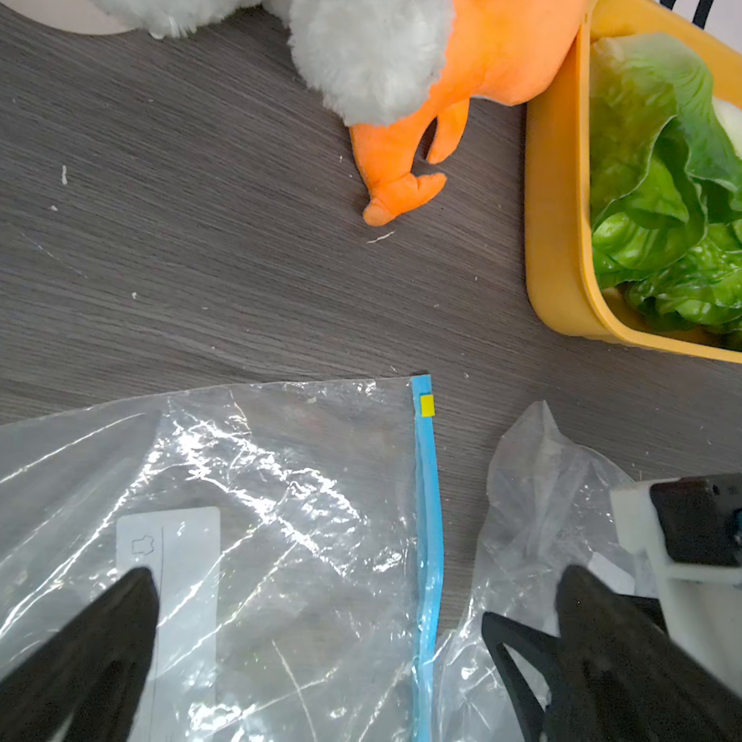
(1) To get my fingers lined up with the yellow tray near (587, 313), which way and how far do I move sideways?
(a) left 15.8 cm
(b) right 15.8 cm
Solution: b
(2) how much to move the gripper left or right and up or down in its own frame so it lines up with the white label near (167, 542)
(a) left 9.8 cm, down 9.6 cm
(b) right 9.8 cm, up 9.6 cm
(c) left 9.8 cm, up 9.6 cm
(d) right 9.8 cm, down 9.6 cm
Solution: a
